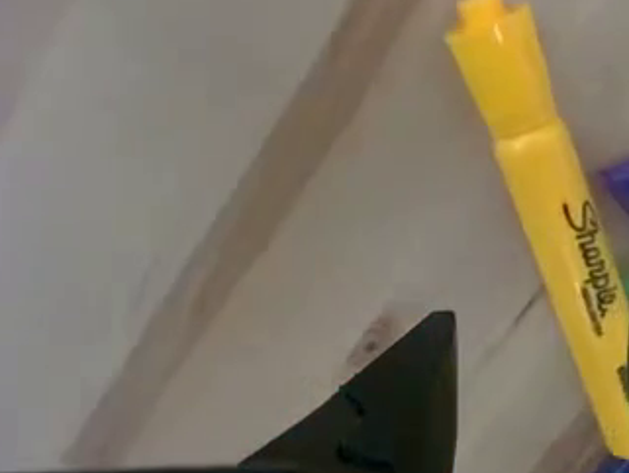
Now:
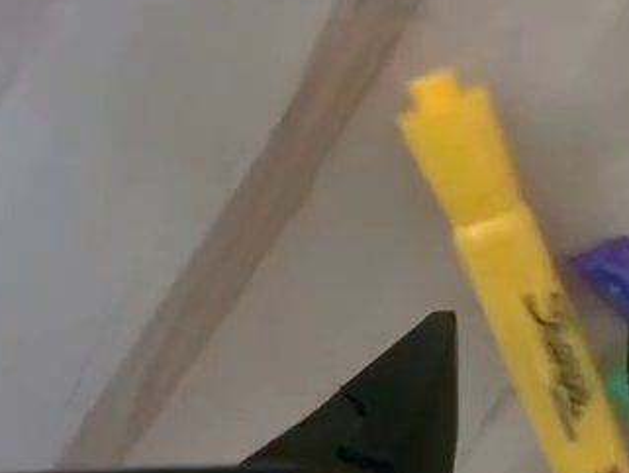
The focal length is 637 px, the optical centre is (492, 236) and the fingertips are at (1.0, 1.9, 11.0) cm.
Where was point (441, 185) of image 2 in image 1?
[484, 101]
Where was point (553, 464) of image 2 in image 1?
[578, 356]
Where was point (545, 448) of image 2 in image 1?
[571, 342]
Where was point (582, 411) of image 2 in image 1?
[608, 309]
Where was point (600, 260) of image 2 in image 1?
[626, 172]
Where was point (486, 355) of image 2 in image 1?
[521, 258]
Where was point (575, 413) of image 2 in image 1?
[601, 310]
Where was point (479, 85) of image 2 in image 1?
[522, 3]
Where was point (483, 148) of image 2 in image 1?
[524, 65]
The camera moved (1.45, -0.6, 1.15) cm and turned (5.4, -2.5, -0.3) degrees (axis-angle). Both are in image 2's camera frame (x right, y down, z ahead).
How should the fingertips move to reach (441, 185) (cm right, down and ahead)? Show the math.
In image 1: (484, 101)
Lens distortion: small
Corrected for the turn = (484, 101) rotated by (-5.4, 2.5, 0.3) degrees = (512, 163)
Parallax in x = 512 - 441 = 71 px
Pixels from centre = 512 - 492 = 20 px
Depth = (focal length · move right - pixels from centre · move ahead) / parallax = (637 · 1.45 - 20 · 1.15) / 71 = (923.65 - 23) / 71 = 900.65 / 71 = 12.7 cm
Right of the camera = (x - centre x) · depth / focal length = (441 - 492) · 12.7 / 637 = -1.0 cm
Down from the camera = (y - centre y) · depth / focal length = (185 - 236) · 12.7 / 637 = -1.0 cm
From the fingertips = (right, down, depth) - fingertips = (-1.0, -1.0, 12.7) - (1.0, 1.9, 11.0) = (-2.0, -2.9, 1.7) cm
Would the fingertips close on that exact spot? no
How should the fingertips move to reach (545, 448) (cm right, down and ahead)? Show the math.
In image 1: (571, 342)
Lens distortion: small
Corrected for the turn = (571, 342) rotated by (-5.4, 2.5, 0.3) degrees = (601, 406)
Parallax in x = 601 - 545 = 56 px
Pixels from centre = 601 - 492 = 109 px
Depth = (focal length · move right - pixels from centre · move ahead) / parallax = (637 · 1.45 - 109 · 1.15) / 56 = (923.65 - 125.35) / 56 = 798.3 / 56 = 14.3 cm
Right of the camera = (x - centre x) · depth / focal length = (545 - 492) · 14.3 / 637 = 1.2 cm
Down from the camera = (y - centre y) · depth / focal length = (448 - 236) · 14.3 / 637 = 4.8 cm
From the fingertips = (right, down, depth) - fingertips = (1.2, 4.8, 14.3) - (1.0, 1.9, 11.0) = (0.2, 2.9, 3.3) cm
Would the fingertips close on that exact spot? no
